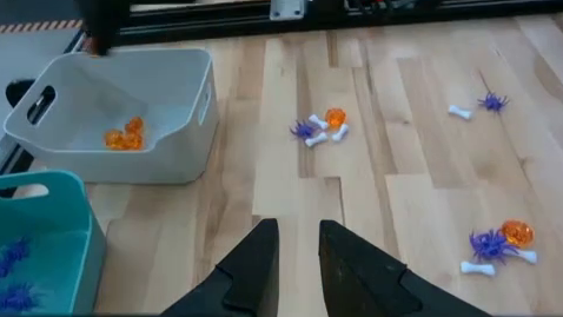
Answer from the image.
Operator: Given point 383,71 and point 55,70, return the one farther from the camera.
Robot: point 383,71
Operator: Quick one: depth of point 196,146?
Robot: about 375mm
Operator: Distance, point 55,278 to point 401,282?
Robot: about 357mm
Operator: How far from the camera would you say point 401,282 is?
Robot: about 69mm
